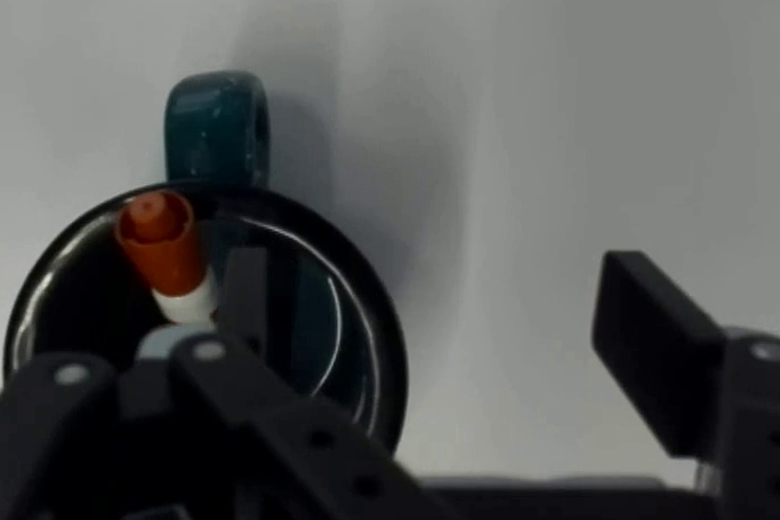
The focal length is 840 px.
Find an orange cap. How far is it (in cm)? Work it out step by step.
Location: (159, 237)
Edges: (127, 255), (199, 233)
Size in the image = √((199 - 127)² + (255 - 233)²) = 75 px
True size ≈ 1.8 cm
Distance = focal length · true size / size in the image = 840 · 1.8 / 75 = 20.2 cm
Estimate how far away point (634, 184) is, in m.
0.30
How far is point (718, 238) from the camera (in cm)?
30.4
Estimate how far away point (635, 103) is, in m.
0.30
